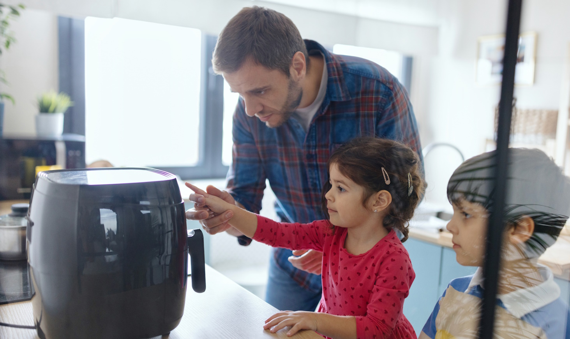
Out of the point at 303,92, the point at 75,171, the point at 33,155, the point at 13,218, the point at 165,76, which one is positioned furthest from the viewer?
the point at 165,76

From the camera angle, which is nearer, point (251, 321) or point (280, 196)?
point (251, 321)

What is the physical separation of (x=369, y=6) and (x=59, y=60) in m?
1.58

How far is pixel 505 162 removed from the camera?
0.27m

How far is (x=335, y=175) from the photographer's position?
87 centimetres

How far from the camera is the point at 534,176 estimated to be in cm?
35

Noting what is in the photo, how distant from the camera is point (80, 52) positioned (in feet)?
6.65

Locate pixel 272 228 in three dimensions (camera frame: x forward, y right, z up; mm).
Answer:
(938, -27, -130)

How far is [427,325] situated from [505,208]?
51 centimetres

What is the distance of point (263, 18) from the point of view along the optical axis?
99 cm

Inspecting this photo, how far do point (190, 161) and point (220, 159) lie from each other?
0.18m

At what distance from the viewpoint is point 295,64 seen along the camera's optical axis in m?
1.04

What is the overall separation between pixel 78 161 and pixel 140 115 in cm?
63

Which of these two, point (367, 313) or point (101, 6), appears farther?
point (101, 6)

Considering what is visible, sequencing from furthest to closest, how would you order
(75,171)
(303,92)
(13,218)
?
(303,92) → (13,218) → (75,171)

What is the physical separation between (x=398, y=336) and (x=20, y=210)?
32.5 inches

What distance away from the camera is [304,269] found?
1.04m

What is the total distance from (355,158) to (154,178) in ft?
1.39

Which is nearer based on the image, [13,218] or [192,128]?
[13,218]

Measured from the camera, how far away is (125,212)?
511 mm

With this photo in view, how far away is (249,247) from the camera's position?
2.46 metres

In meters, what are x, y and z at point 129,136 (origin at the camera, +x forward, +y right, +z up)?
(2.25, -0.82, 0.17)

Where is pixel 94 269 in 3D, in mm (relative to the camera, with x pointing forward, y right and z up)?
(500, -223, -117)
